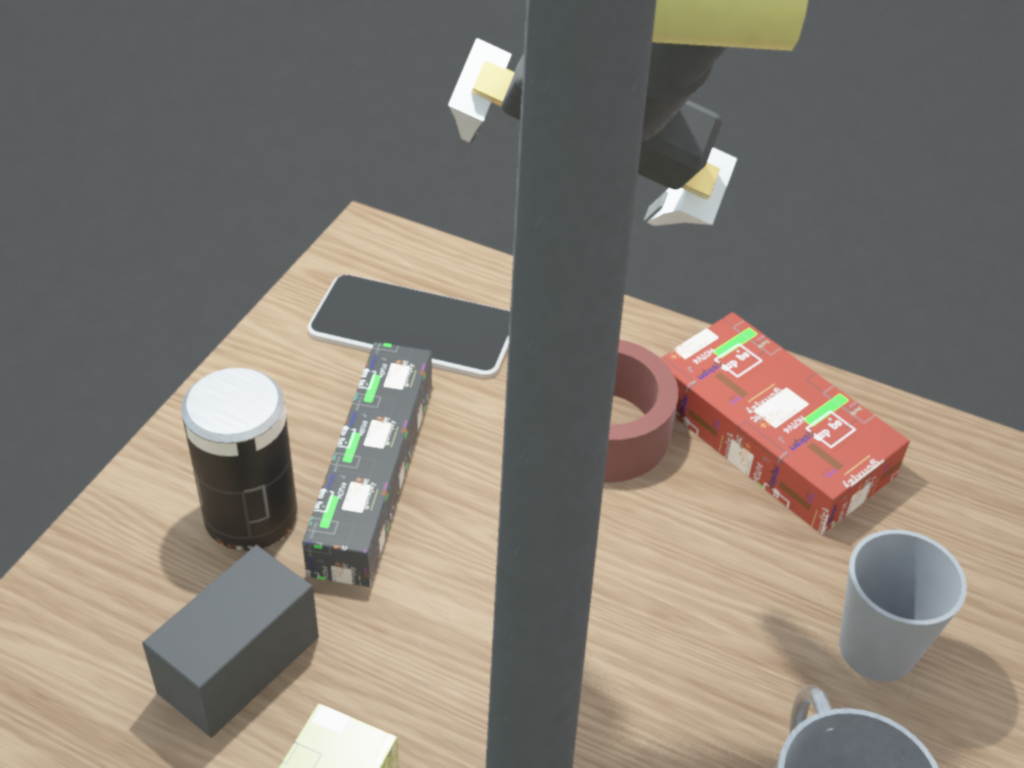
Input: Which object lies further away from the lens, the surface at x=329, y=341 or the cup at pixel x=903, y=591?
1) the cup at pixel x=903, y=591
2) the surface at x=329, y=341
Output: 2)
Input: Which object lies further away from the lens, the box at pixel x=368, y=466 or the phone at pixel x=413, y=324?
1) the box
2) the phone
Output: 2)
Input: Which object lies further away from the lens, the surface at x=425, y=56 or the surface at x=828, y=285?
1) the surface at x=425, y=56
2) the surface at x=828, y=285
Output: 1)
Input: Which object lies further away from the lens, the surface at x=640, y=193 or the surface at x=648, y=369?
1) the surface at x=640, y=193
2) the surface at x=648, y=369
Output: 1)
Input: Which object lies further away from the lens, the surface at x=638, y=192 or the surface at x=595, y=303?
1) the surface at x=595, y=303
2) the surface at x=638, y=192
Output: 2)
